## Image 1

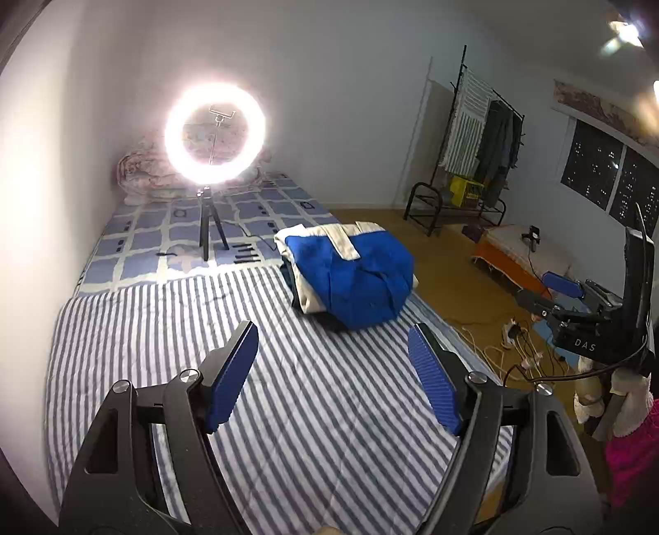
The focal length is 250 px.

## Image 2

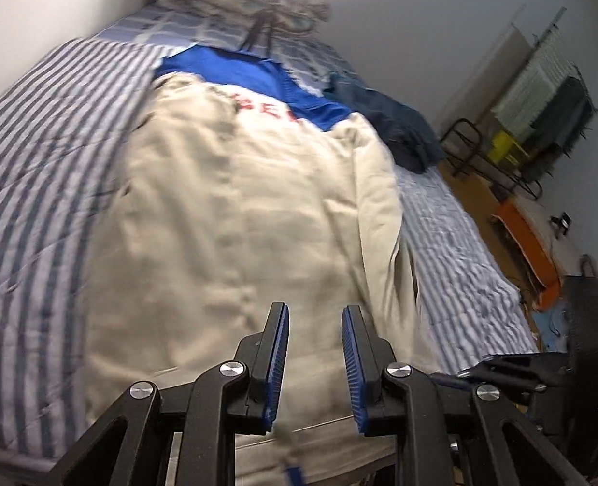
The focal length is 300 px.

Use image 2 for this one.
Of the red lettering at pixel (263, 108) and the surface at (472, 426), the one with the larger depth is the red lettering at pixel (263, 108).
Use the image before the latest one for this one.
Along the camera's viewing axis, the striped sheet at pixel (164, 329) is 0.433 m out.
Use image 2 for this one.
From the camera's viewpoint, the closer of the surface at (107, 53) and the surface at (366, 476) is the surface at (366, 476).
